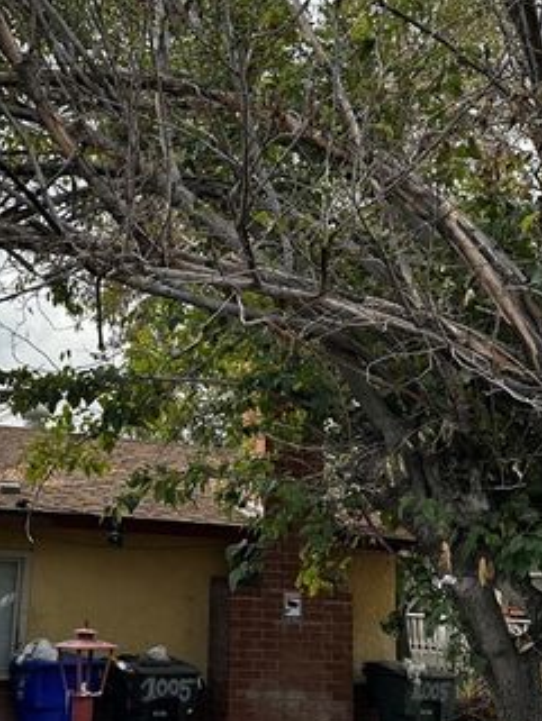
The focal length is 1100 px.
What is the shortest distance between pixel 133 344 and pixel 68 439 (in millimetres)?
1016

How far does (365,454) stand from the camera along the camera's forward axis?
268 inches

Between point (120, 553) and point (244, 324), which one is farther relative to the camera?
point (120, 553)

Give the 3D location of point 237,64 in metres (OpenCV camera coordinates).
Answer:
(-0.16, -1.41, 5.25)

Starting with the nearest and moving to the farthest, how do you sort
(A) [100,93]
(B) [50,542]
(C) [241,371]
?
(A) [100,93] < (C) [241,371] < (B) [50,542]

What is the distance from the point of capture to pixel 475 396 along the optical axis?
6.18 metres

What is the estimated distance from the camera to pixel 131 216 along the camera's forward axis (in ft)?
16.4

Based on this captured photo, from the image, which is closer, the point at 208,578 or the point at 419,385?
the point at 419,385

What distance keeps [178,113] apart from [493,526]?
2816 millimetres

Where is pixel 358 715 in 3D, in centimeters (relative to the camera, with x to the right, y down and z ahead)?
(98, 400, 1259)

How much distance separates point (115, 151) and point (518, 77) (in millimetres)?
2450

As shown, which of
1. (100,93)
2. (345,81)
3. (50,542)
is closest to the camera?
(100,93)

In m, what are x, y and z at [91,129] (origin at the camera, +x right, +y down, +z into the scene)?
(-0.89, -1.14, 5.38)

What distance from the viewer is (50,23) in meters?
5.52

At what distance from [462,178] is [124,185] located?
8.65ft

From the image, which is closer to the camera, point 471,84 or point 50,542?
point 471,84

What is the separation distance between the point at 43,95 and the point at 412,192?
7.04 feet

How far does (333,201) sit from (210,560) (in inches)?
296

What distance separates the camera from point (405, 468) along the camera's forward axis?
6479mm

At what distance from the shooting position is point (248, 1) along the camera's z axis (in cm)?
654

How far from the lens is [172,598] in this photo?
11980mm

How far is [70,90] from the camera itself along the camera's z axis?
17.7 feet

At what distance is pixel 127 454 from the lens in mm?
14301
